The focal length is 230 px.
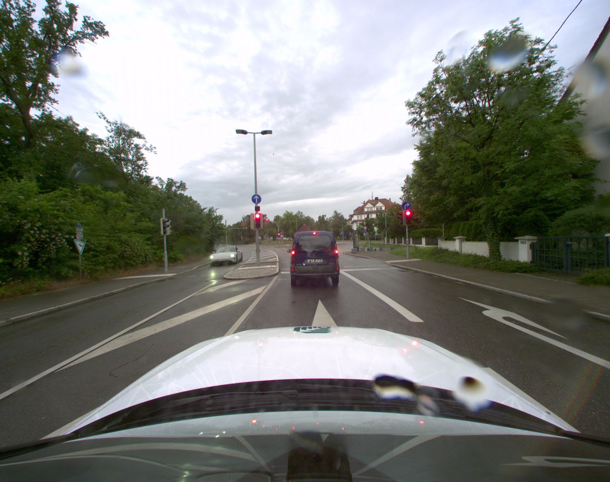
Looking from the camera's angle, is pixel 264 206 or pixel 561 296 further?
pixel 264 206

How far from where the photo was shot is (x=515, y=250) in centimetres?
914

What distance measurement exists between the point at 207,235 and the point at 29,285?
24.1 meters

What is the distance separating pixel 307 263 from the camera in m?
7.20

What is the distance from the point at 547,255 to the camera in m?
8.50

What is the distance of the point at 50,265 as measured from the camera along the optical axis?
9.92 meters

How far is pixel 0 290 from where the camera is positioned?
781 cm

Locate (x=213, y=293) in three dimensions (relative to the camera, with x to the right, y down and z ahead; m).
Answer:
(-3.00, 1.67, 7.12)

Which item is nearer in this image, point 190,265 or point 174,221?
point 190,265

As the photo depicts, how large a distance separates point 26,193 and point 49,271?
3280mm

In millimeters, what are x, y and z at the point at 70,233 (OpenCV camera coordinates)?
(-11550, -292, 11045)

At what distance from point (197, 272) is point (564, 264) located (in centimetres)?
1584

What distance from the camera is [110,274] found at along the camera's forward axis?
504 inches

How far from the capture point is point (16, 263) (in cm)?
888

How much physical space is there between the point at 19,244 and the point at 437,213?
20.2 m

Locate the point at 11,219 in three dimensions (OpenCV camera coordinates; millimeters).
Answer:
(-10912, -714, 8356)

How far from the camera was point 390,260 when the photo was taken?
48.7 feet

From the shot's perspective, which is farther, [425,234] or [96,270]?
[425,234]

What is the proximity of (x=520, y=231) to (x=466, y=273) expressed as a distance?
127 inches

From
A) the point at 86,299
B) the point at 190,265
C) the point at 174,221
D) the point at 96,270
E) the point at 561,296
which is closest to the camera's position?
the point at 561,296

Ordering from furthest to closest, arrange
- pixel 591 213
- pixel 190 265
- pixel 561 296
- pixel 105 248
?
pixel 190 265 → pixel 105 248 → pixel 591 213 → pixel 561 296

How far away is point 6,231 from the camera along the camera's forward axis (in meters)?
8.24

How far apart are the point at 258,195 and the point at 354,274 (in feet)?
25.6
